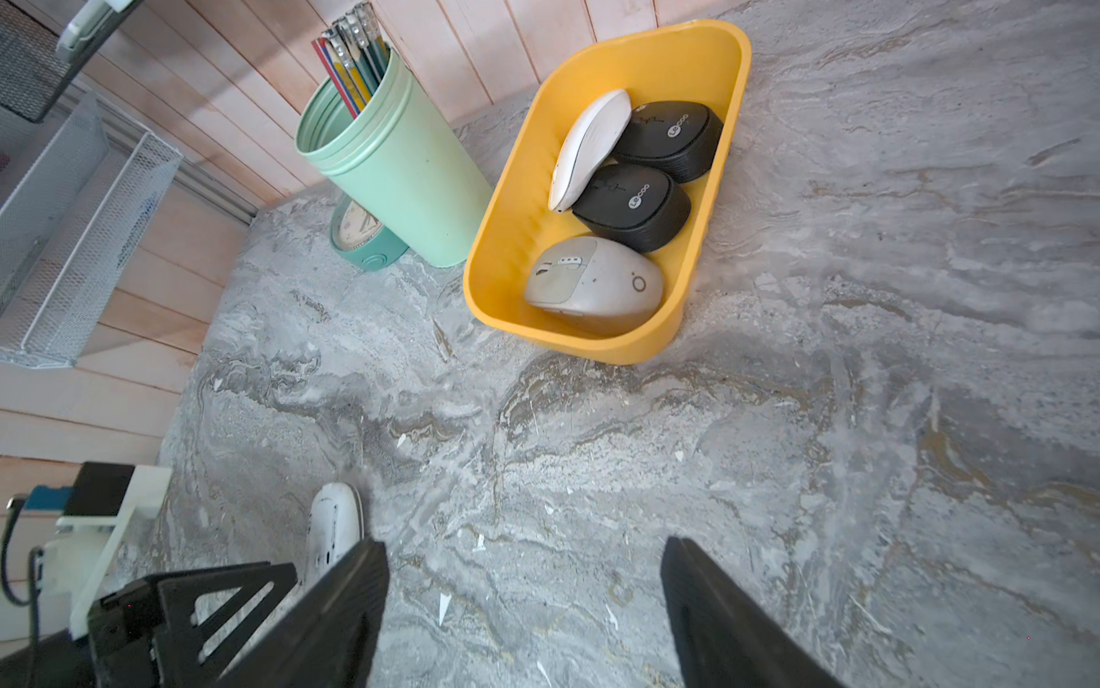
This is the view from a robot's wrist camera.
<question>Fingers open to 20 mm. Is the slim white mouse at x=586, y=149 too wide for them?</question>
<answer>yes</answer>
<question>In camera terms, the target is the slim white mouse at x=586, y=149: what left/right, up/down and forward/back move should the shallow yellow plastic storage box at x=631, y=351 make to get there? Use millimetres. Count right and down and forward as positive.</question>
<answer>[-16, -151, 76]</answer>
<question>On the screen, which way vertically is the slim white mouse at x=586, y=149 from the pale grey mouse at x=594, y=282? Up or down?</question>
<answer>up</answer>
